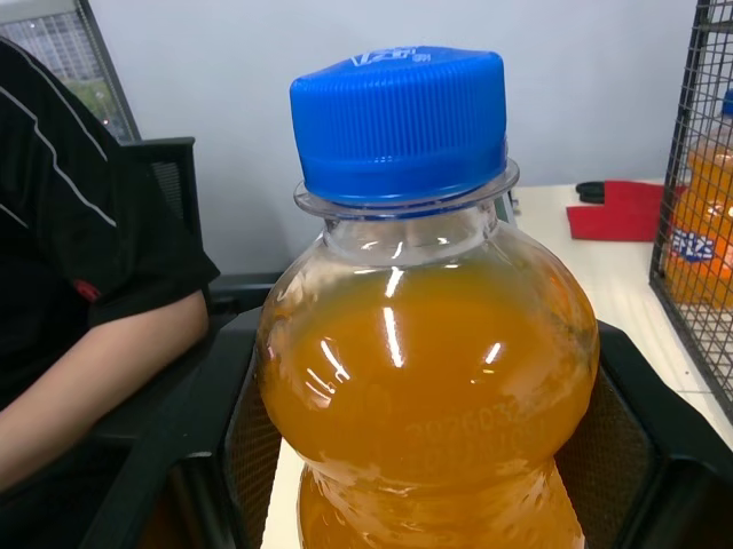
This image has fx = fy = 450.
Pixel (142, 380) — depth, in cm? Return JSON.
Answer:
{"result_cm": 46.2}
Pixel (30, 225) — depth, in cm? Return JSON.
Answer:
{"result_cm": 42.8}
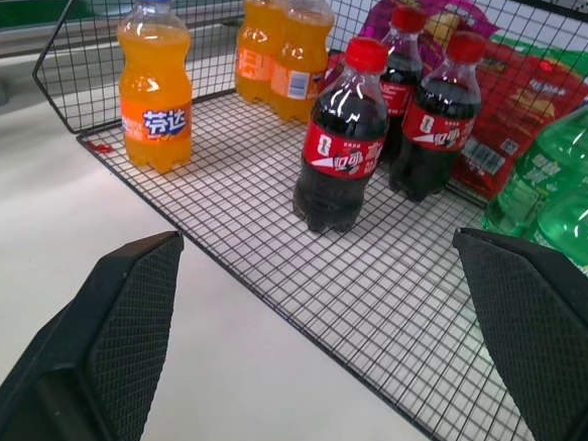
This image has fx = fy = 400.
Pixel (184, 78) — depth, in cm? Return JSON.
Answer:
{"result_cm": 33.9}
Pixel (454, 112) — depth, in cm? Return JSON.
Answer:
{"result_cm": 34.1}
